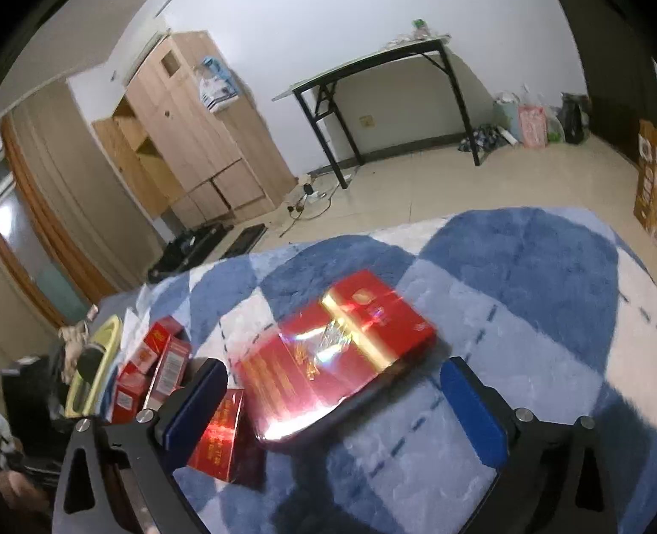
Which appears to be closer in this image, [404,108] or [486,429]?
[486,429]

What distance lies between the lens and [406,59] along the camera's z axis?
133.6 cm

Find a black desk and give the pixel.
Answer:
(372, 62)

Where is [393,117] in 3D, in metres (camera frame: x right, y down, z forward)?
(0.469, -1.098, 1.702)

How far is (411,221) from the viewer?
1.23 metres

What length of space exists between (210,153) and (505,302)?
2131 mm

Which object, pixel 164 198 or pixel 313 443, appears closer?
pixel 313 443

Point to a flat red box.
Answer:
(338,356)

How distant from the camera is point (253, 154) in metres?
1.88

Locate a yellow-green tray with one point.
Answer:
(90, 372)

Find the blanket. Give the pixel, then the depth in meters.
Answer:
(542,291), 0.124 meters

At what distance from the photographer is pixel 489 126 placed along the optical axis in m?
1.41

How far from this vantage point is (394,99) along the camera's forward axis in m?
1.60

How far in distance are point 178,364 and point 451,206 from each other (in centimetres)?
128.3

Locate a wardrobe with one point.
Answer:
[193,134]

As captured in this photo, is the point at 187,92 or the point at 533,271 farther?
the point at 187,92

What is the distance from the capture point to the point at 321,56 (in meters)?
1.47

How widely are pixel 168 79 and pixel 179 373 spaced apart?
2.21 meters

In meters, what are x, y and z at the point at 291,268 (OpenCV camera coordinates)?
(-0.036, 0.001, 0.258)

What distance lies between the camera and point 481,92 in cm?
131.1

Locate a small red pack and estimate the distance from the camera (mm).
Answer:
(219, 432), 126 mm

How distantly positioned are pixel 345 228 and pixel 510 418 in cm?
140.3

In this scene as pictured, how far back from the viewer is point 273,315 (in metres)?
0.22
